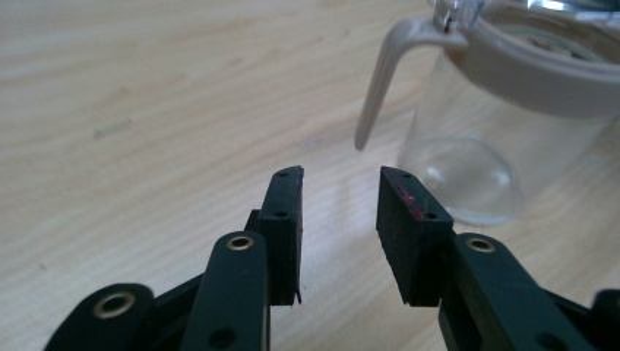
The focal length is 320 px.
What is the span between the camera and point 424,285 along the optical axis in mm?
80

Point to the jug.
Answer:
(505, 125)

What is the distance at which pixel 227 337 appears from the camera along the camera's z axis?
5.1 cm

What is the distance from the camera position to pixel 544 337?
5.0 centimetres

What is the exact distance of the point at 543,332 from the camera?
0.050 m
